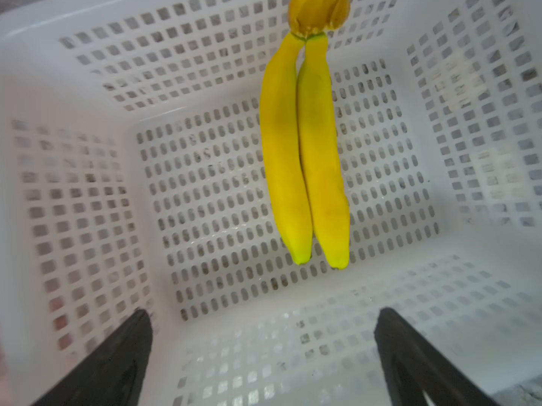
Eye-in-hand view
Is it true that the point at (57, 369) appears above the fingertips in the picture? Nope.
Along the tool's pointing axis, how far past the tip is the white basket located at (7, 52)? It's 3.9 inches.
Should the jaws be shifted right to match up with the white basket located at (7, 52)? nope
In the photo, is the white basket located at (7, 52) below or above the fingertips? The white basket located at (7, 52) appears above the fingertips in the photo.
